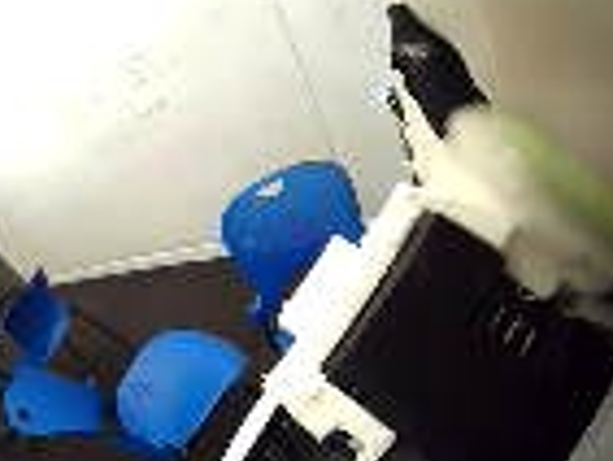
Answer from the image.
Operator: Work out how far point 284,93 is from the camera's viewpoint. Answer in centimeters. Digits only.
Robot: 160
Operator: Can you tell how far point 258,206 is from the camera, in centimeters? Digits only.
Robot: 103
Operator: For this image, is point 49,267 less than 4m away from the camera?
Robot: yes
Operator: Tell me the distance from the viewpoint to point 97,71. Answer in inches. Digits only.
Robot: 62
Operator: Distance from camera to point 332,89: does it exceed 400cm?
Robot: no
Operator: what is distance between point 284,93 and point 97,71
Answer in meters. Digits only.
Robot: 1.07
